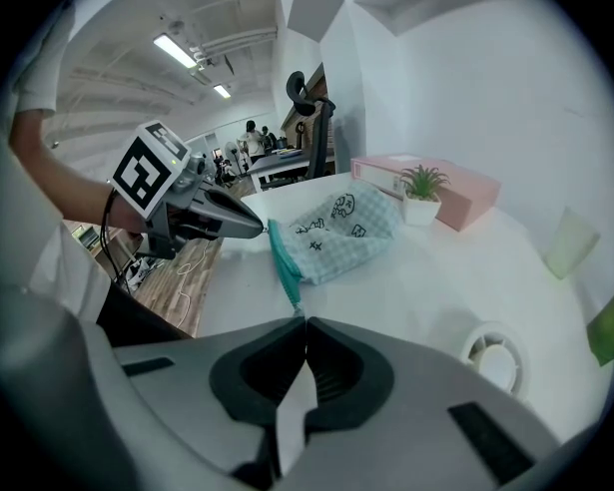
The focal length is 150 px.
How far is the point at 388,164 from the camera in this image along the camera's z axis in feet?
0.966

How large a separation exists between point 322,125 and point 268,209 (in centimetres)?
38.5

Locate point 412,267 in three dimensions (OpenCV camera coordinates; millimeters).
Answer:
(124, 26, 153)

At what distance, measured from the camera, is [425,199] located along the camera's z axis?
18.1 cm

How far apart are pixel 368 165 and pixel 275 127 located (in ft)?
18.905

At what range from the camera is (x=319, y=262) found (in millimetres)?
164

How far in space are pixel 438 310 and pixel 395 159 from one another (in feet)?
1.231

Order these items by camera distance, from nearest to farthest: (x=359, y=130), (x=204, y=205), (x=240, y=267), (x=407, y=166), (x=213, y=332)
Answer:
1. (x=213, y=332)
2. (x=204, y=205)
3. (x=240, y=267)
4. (x=407, y=166)
5. (x=359, y=130)

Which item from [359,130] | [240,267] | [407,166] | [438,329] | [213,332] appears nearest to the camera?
[438,329]

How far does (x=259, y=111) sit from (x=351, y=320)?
6308mm

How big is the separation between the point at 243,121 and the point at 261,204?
18.947 ft

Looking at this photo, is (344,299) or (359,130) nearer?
(344,299)

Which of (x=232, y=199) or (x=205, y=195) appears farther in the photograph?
(x=232, y=199)

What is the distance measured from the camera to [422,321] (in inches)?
4.20

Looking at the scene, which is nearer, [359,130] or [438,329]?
[438,329]

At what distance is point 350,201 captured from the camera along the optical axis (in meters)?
0.180

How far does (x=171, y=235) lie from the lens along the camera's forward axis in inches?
6.20

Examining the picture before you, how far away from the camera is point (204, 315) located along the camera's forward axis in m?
0.149

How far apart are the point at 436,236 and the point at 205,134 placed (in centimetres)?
634.2

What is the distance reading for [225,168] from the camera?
398.5 centimetres

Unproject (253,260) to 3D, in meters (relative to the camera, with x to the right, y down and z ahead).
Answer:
(-0.079, 0.023, 0.212)

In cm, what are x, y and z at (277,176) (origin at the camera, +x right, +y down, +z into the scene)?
(-30.4, -70.2, 142.8)

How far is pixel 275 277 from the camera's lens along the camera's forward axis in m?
0.180
